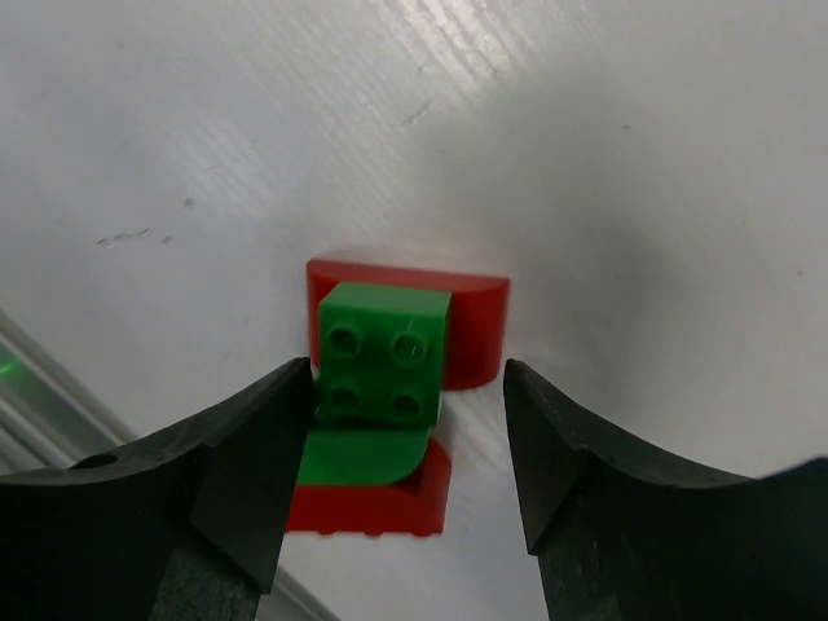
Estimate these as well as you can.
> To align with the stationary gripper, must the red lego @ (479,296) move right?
nope
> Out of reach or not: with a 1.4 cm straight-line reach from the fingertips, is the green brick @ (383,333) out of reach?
yep
